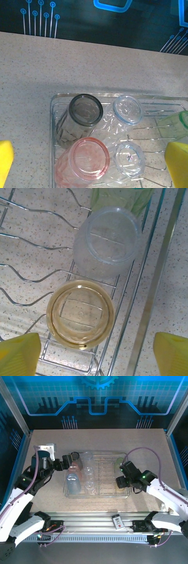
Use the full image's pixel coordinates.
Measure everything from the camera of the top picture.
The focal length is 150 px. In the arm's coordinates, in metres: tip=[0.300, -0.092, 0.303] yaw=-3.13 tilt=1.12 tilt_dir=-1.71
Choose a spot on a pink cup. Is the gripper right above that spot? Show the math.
Pink cup: pixel (88, 156)
Where the gripper would land: (49, 187)
Offset right in the picture ≈ 0.038 m
Offset up in the picture ≈ 0.029 m
Picture right, in the arm's axes = (cos(yaw), sin(yaw)) = (cos(-3.13), sin(-3.13)) = (-1.000, -0.012)
Picture up, in the arm's axes = (-sin(yaw), cos(yaw)) = (0.012, -1.000)
Move = offset right * picture right + offset up * picture up = 0.038 * (-1.000, -0.012) + 0.029 * (0.012, -1.000) = (-0.038, -0.029) m
New position = tip + move = (0.300, -0.092) + (-0.038, -0.029) = (0.262, -0.121) m
Distance to move = sqrt((-0.038)^2 + (-0.029)^2) = 0.048 m
Lined up (within 0.02 m)? 0.048 >= 0.02, so no
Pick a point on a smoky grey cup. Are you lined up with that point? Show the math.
Smoky grey cup: pixel (85, 109)
Where the gripper would land: (49, 187)
Offset right in the picture ≈ 0.032 m
Offset up in the picture ≈ 0.105 m
Picture right, in the arm's axes = (cos(yaw), sin(yaw)) = (cos(-3.13), sin(-3.13)) = (-1.000, -0.012)
Picture up, in the arm's axes = (-sin(yaw), cos(yaw)) = (0.012, -1.000)
Move = offset right * picture right + offset up * picture up = 0.032 * (-1.000, -0.012) + 0.105 * (0.012, -1.000) = (-0.031, -0.105) m
New position = tip + move = (0.300, -0.092) + (-0.031, -0.105) = (0.269, -0.197) m
Distance to move = sqrt((-0.031)^2 + (-0.105)^2) = 0.109 m
Lined up (within 0.02 m)? 0.109 >= 0.02, so no
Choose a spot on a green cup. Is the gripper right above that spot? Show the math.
Green cup: pixel (184, 121)
Where the gripper would land: (49, 187)
Offset right in the picture ≈ 0.305 m
Offset up in the picture ≈ 0.142 m
Picture right, in the arm's axes = (cos(yaw), sin(yaw)) = (cos(-3.13), sin(-3.13)) = (-1.000, -0.012)
Picture up, in the arm's axes = (-sin(yaw), cos(yaw)) = (0.012, -1.000)
Move = offset right * picture right + offset up * picture up = 0.305 * (-1.000, -0.012) + 0.142 * (0.012, -1.000) = (-0.303, -0.146) m
New position = tip + move = (0.300, -0.092) + (-0.303, -0.146) = (-0.003, -0.238) m
Distance to move = sqrt((-0.303)^2 + (-0.146)^2) = 0.336 m
Lined up (within 0.02 m)? 0.336 >= 0.02, so no
